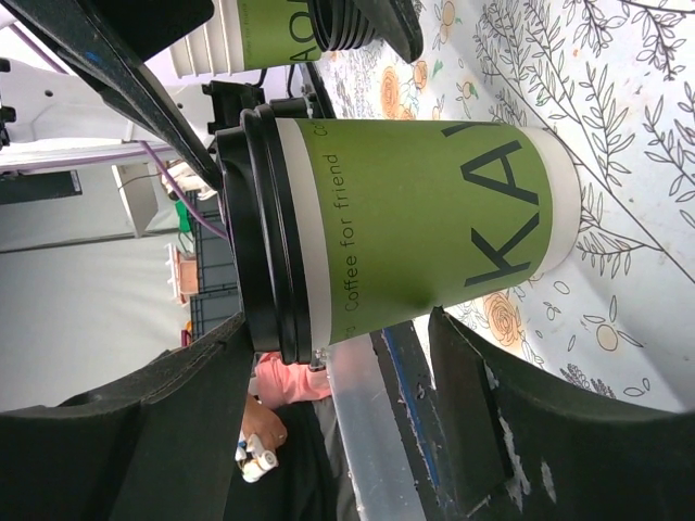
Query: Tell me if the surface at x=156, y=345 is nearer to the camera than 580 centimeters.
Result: Yes.
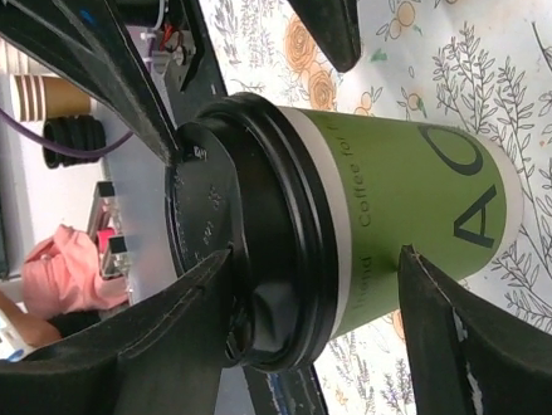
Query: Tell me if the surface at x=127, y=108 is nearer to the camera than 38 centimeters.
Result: Yes.
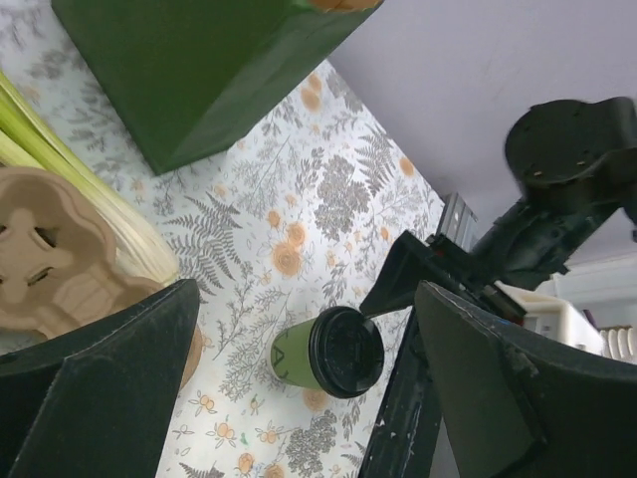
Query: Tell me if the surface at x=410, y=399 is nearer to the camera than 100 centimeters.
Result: Yes.
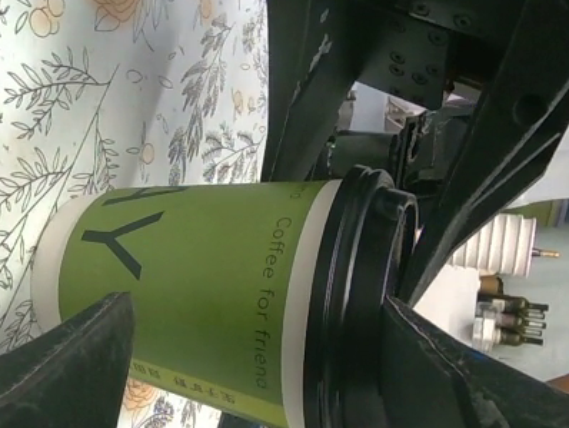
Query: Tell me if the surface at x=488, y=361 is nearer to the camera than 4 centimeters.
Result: No.
